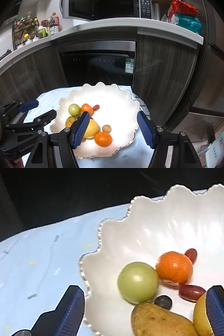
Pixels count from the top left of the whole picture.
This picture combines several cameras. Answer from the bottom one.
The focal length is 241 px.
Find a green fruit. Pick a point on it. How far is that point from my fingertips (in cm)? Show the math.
Where the fingertips would meet: pixel (144, 291), depth ~ 13.1 cm
Green fruit: pixel (138, 280), depth ~ 25.3 cm
Ahead = object depth - fingertip depth = 25.3 - 13.1 = 12.2 cm
Right of the fingertips ~ -0.6 cm
Down from the fingertips ~ 2.1 cm
Total distance = sqrt(ahead**2 + right**2 + down**2) = sqrt(12.2**2 + (-0.6)**2 + 2.1**2) = 12.4 cm
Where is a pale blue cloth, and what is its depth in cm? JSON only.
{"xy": [22, 275], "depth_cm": 32.3}
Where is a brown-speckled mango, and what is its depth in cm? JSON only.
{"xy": [163, 330], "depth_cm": 21.5}
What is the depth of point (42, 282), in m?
0.314
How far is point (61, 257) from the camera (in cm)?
34.8
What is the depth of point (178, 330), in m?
0.214
